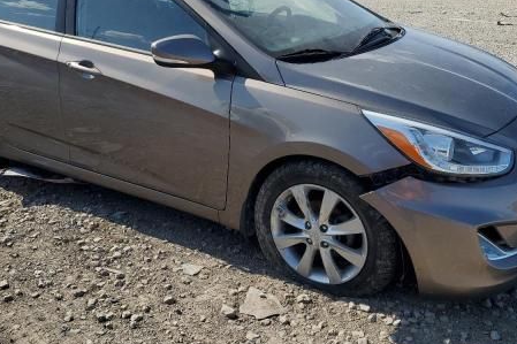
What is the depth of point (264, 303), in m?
2.960
